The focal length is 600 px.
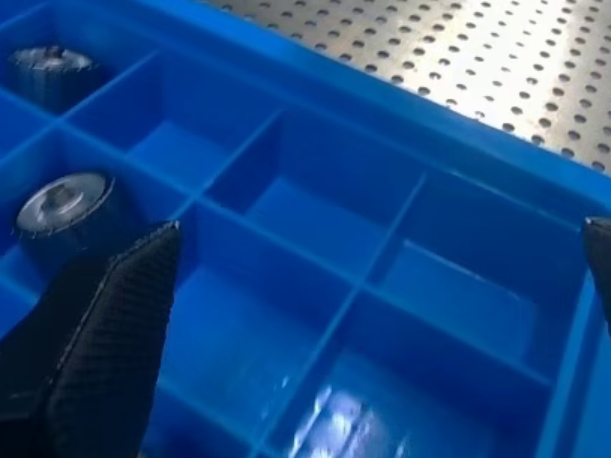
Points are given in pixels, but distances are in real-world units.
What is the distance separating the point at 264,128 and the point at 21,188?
0.08 metres

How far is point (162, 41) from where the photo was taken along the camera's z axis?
0.22 m

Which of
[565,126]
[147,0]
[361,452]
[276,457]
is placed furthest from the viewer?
[565,126]

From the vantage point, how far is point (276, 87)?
0.668 ft

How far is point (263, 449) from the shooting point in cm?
14.6

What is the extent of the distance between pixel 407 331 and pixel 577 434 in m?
0.06

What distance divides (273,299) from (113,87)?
0.10 m

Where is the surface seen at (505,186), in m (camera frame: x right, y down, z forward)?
(0.062, -0.013, 0.184)

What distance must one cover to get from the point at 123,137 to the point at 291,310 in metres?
0.09

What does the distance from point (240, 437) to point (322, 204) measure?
0.322 ft

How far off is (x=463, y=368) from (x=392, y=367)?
0.95 inches

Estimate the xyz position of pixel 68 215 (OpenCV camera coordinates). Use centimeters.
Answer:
(-7.4, -0.4, 18.6)

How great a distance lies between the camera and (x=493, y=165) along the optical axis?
18.1cm

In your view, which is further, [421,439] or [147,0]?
[147,0]

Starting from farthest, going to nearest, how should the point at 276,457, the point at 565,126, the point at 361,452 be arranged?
the point at 565,126 → the point at 361,452 → the point at 276,457

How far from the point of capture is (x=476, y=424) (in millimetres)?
184

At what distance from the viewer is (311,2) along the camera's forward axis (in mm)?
343

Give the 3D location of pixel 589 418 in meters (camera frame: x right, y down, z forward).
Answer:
(0.061, 0.041, 0.129)

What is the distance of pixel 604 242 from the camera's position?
9.4cm

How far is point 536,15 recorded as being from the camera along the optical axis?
1.181 ft

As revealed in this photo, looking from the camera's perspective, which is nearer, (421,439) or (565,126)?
(421,439)

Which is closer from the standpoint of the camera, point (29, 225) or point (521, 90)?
point (29, 225)

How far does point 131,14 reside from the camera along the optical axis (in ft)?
0.71
